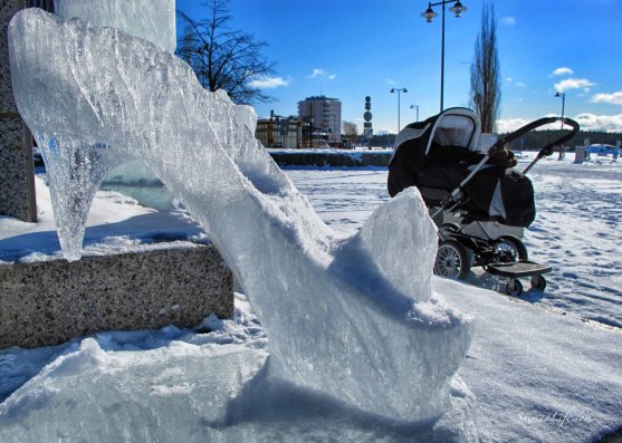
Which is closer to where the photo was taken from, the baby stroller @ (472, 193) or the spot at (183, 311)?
Pretty sure it's the spot at (183, 311).
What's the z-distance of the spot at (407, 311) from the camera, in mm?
The spot at (407, 311) sits about 1675 mm away.
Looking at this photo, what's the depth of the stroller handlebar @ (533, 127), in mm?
Depth: 3521 mm.
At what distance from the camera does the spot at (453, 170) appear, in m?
Roughly 3.582 m.
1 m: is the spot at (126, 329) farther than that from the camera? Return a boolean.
True
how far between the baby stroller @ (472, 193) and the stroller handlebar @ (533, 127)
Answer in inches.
I get 20.5 in.
